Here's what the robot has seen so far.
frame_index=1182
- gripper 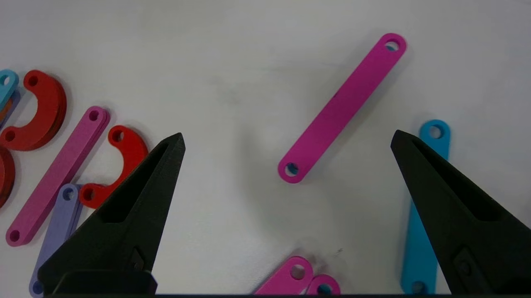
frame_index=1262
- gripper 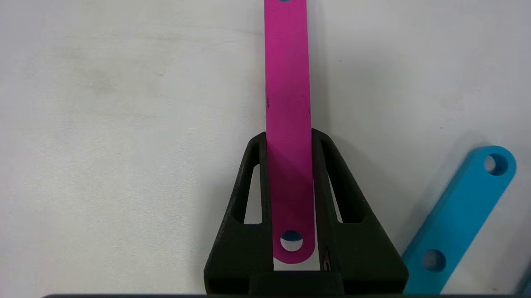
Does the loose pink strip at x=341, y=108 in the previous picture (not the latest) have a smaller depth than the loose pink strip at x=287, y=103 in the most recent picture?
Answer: No.
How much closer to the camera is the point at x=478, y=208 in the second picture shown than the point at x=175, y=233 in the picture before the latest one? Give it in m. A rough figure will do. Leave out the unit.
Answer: 0.08
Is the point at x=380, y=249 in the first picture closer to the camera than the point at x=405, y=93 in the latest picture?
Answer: No.
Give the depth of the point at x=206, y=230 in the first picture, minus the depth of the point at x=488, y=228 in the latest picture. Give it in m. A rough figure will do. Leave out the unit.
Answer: 0.07
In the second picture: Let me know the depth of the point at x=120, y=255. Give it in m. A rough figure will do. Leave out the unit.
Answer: 0.12
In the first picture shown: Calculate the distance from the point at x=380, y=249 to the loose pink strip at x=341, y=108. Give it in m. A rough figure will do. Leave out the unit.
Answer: 0.10
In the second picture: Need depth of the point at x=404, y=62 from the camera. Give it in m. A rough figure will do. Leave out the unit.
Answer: 0.13
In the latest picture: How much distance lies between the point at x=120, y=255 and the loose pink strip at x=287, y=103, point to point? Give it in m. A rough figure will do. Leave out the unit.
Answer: 0.10
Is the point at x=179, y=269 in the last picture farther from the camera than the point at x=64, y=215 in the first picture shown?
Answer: No.
